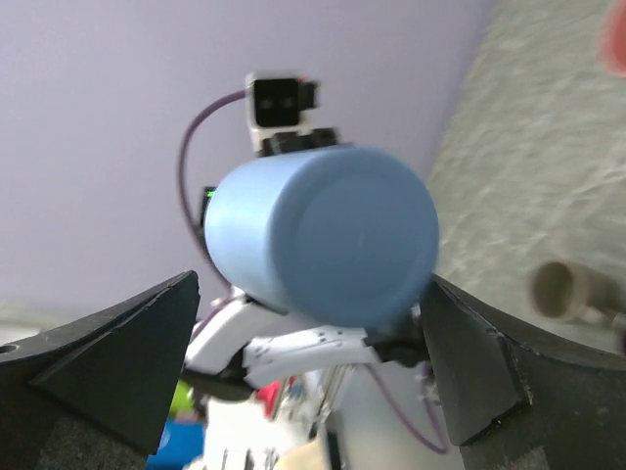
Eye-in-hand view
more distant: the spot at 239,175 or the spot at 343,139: The spot at 343,139.
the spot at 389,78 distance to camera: 70.9 cm.
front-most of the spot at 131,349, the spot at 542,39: The spot at 131,349.
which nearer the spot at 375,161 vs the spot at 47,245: The spot at 375,161.
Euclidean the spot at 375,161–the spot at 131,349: 8.5 cm.
